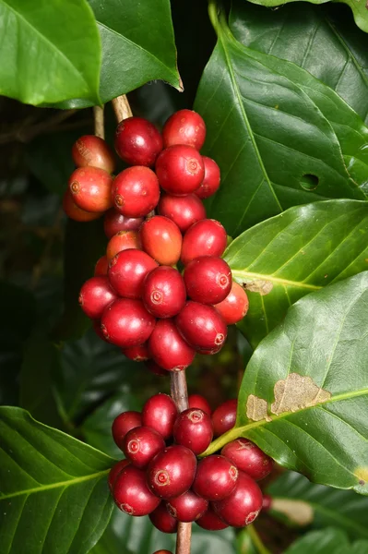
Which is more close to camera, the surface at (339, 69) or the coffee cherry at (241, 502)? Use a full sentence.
In the depth comparison of the surface at (339, 69) and the coffee cherry at (241, 502), the closer one is the coffee cherry at (241, 502).

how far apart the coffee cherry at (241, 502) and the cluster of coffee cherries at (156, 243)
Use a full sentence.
Measured in 3D, the distance from the coffee cherry at (241, 502) to the cluster of coffee cherries at (156, 243) is 7.7 cm.

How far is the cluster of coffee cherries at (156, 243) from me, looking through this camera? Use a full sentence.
The range from the camera to the cluster of coffee cherries at (156, 243) is 26.3 cm.

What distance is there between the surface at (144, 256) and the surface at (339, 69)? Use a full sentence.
The actual distance between the surface at (144, 256) and the surface at (339, 69) is close to 10.1 cm.

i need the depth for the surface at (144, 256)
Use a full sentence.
Seen from the camera, the surface at (144, 256) lies at a depth of 26.4 cm.

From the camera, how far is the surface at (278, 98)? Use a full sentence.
Looking through the camera, the surface at (278, 98) is about 29.4 cm away.

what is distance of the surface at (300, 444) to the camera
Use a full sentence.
The surface at (300, 444) lies at roughly 27.2 cm from the camera.

